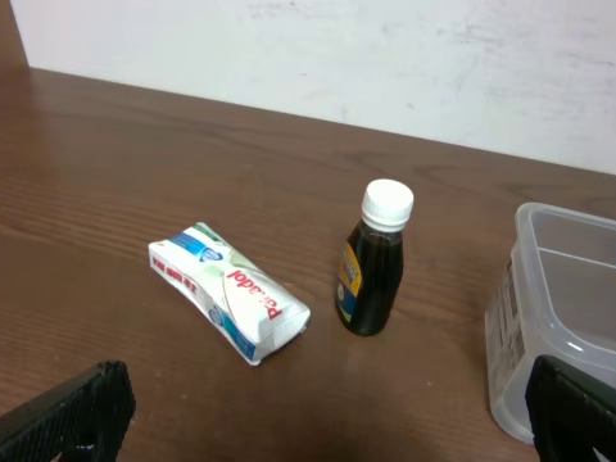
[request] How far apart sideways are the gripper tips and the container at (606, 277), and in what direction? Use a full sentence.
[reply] The lateral move that lines the hand up with the container is 20.6 cm to the right.
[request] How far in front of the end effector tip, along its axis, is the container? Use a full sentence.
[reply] Along where the gripper points, the separation between its tips and the container is 18.1 cm.
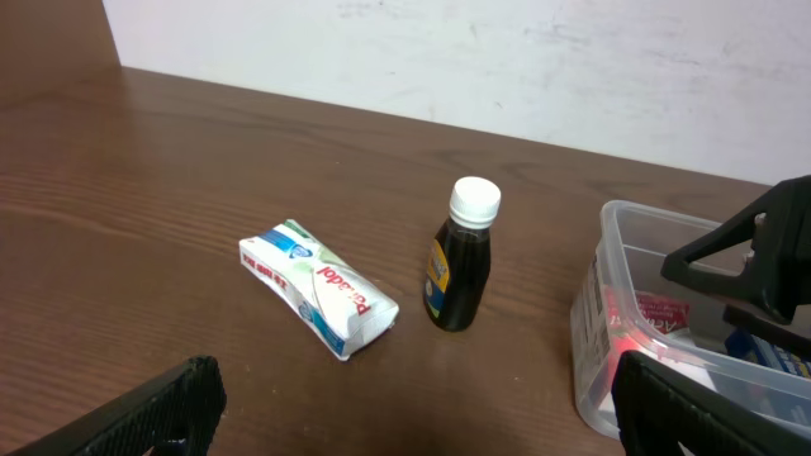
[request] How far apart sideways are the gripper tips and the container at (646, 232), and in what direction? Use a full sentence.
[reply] The lateral move that lines the hand up with the container at (646, 232) is 16.8 cm to the right.
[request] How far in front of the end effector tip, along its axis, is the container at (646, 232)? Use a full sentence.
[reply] Along where the gripper points, the separation between its tips and the container at (646, 232) is 18.7 cm.
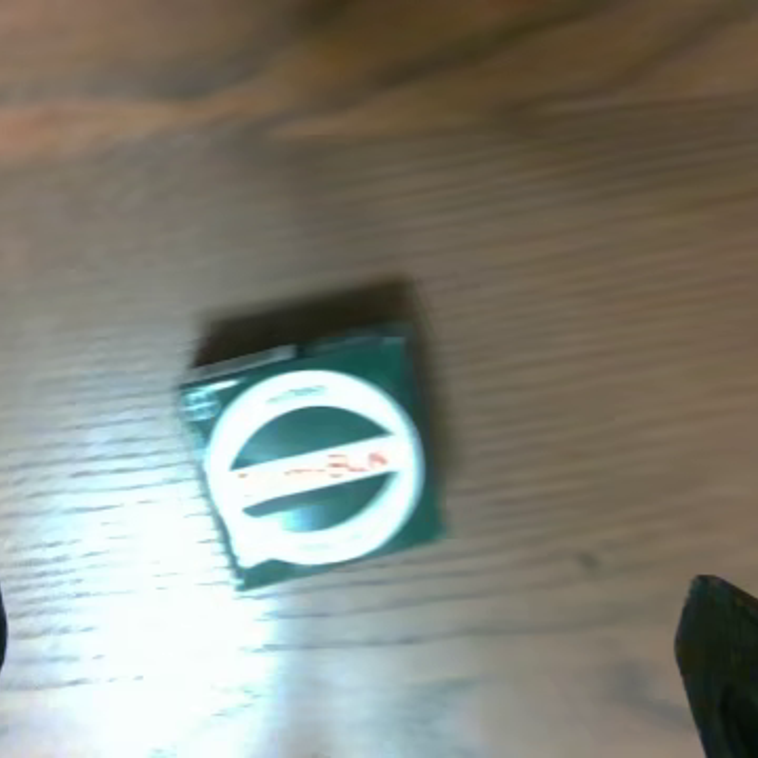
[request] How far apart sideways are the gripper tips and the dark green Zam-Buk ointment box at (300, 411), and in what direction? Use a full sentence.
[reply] The lateral move that lines the hand up with the dark green Zam-Buk ointment box is 1.1 cm to the left.
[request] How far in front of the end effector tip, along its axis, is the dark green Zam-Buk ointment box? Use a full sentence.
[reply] Along where the gripper points, the separation between its tips and the dark green Zam-Buk ointment box is 8.7 cm.
